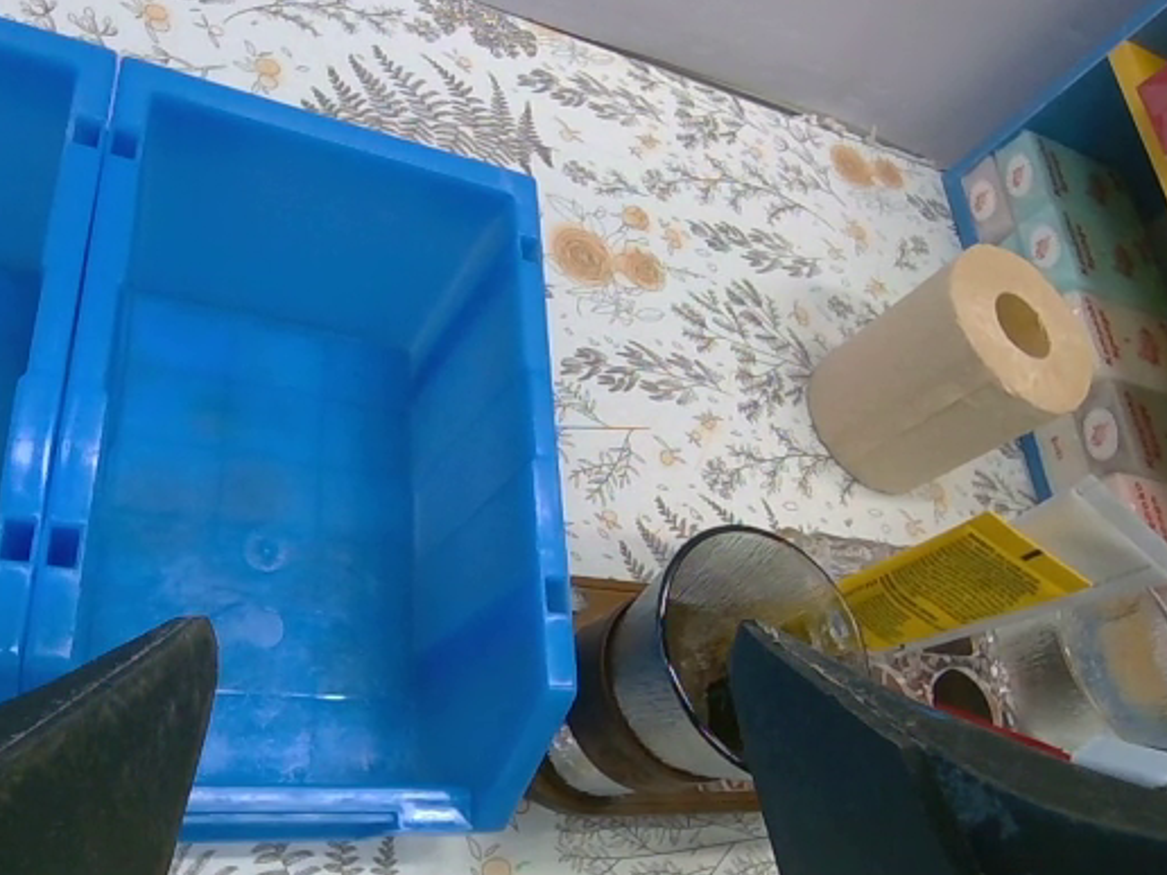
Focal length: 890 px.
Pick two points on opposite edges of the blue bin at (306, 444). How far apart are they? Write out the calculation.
Physical size ~ 14.8 cm
Edges: (62, 432), (559, 515)
Size in the image = sqrt((559 - 62)**2 + (515 - 432)**2) = 504 px
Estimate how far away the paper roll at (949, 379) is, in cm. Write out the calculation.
Physical size ~ 9.2 cm
Edges: (895, 306), (998, 444)
Size in the image = sqrt((998 - 895)**2 + (444 - 306)**2) = 172 px
Depth = focal length * physical size / size in the image = 890 * 9.2 / 172 = 47.6 cm
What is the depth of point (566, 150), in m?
0.530
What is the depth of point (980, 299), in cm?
45.8
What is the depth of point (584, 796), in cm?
34.8
